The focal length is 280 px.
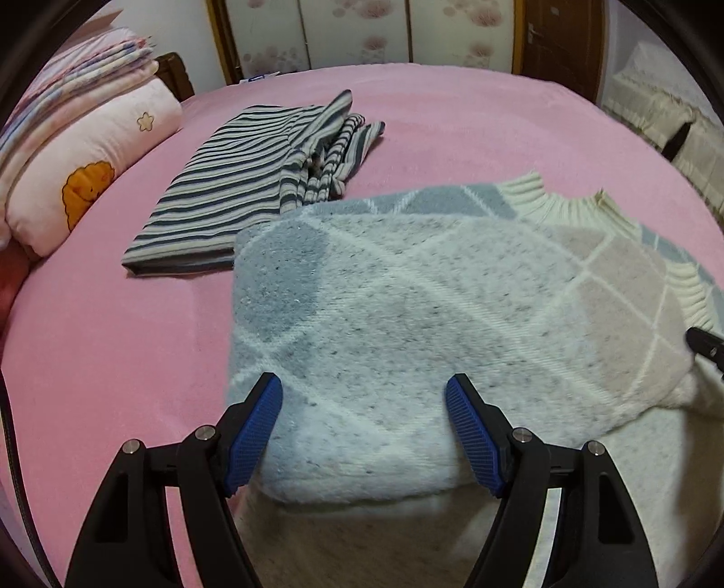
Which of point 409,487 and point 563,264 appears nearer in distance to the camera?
point 409,487

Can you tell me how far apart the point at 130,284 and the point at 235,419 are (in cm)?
23.3

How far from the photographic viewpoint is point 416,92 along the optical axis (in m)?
0.470

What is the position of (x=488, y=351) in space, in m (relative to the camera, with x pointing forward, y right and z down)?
(0.112, 0.056, 0.019)

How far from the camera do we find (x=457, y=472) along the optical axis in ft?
0.293

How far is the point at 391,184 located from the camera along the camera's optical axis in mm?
236

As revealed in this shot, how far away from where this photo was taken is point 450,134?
11.81 inches

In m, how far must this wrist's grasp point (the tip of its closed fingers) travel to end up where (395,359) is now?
0.025

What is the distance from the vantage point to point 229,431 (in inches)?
2.82

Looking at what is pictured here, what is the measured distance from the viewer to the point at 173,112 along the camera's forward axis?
1.785ft

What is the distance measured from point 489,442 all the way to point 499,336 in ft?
0.190

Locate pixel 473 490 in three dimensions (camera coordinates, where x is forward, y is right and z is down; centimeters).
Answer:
(9.1, 4.7, 7.6)

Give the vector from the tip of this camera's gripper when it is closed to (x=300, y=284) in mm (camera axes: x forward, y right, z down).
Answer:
(3, -29, -46)

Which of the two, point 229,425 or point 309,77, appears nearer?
point 229,425

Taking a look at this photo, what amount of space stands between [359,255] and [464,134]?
29.2 cm

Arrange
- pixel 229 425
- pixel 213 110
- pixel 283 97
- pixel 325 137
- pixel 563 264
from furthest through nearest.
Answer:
1. pixel 213 110
2. pixel 283 97
3. pixel 325 137
4. pixel 563 264
5. pixel 229 425

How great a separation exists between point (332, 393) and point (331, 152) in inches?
8.78

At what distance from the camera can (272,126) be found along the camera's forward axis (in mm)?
290

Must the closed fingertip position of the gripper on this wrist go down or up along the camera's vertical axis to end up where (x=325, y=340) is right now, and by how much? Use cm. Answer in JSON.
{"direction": "up", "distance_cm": 2.0}

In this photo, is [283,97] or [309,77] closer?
[283,97]

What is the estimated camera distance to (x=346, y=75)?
2.428ft

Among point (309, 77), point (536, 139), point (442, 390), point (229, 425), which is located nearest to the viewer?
point (229, 425)

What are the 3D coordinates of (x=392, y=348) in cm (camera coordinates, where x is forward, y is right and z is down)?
(11.7, 1.4, 1.8)

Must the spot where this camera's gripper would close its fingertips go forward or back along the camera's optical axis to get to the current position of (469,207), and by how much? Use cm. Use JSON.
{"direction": "forward", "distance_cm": 5.1}

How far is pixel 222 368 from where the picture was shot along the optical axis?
0.498 ft

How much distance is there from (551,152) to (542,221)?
0.696 ft

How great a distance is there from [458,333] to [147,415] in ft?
0.621
